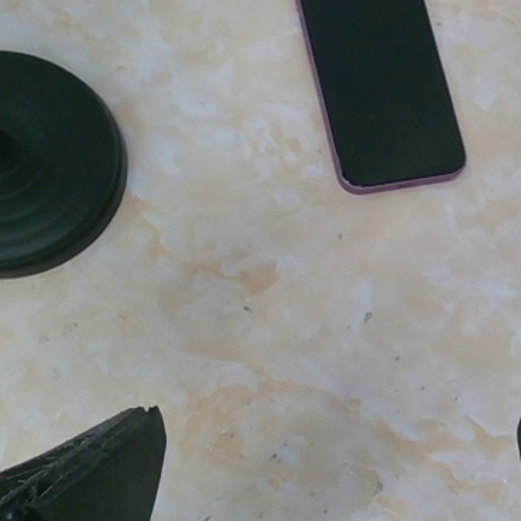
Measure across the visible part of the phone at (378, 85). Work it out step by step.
Physical span ≈ 7.0 cm
Endpoints: (321, 99), (442, 70)
Span in pixels = √((442 − 321)² + (99 − 70)²) = 124 px
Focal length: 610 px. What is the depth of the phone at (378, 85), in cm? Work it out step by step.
Depth = focal length × physical span / span in pixels = 610 × 7.0 / 124 = 34.4 cm
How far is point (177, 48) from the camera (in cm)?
32.4
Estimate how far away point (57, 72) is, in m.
0.299
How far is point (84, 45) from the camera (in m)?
0.316
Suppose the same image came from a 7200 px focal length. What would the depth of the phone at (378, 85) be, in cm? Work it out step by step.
Depth = focal length × physical span / span in pixels = 7200 × 7.0 / 124 = 406.5 cm
